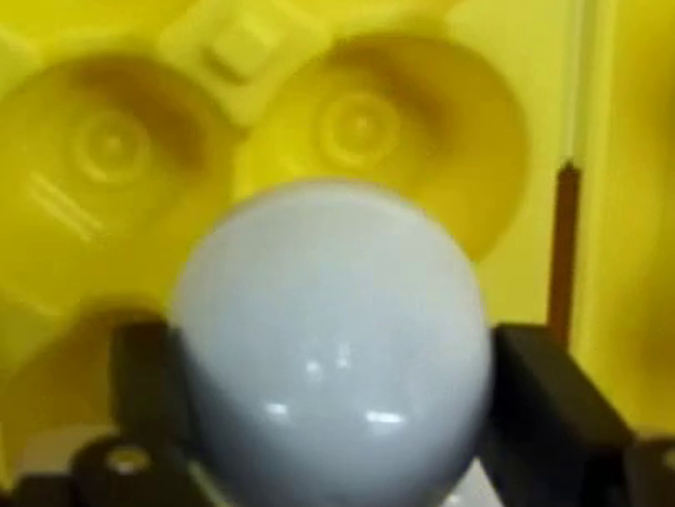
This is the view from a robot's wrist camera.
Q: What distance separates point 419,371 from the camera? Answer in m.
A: approximately 0.16 m
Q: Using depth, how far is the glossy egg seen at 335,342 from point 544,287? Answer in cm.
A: approximately 7 cm
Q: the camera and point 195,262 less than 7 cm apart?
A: no
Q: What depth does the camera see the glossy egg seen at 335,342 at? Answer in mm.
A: approximately 154 mm
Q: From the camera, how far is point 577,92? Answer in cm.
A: approximately 21 cm
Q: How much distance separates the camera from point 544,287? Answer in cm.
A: approximately 22 cm
